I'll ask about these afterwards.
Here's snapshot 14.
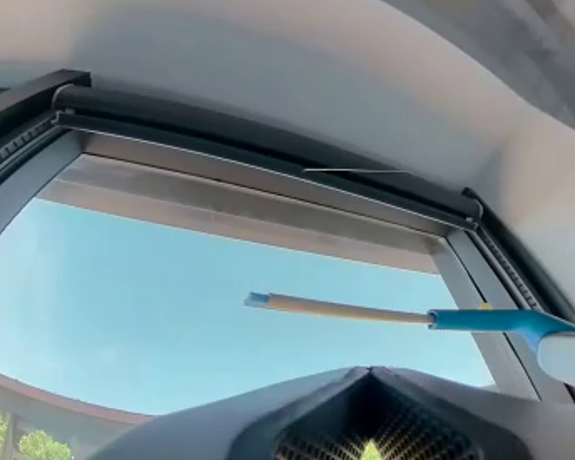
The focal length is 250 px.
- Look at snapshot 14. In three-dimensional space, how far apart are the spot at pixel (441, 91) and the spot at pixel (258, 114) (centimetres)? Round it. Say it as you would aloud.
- Thirty-five centimetres
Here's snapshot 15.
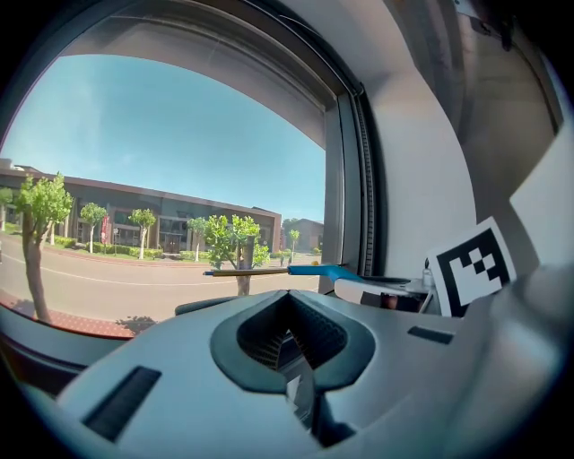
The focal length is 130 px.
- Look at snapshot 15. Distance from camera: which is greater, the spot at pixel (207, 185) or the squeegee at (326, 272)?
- The spot at pixel (207, 185)
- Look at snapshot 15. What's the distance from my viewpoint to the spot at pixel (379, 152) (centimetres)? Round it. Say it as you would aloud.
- Thirty-six centimetres
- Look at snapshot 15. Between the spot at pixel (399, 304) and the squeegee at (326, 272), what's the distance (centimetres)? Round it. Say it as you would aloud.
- Eleven centimetres
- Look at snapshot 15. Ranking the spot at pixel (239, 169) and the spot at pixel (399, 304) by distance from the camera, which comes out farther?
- The spot at pixel (239, 169)
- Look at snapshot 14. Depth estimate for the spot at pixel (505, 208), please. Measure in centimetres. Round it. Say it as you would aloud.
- Forty-two centimetres
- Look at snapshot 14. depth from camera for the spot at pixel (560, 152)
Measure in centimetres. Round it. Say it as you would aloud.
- Twenty-nine centimetres
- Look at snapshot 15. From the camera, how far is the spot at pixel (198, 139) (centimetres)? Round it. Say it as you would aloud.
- Twenty-five centimetres
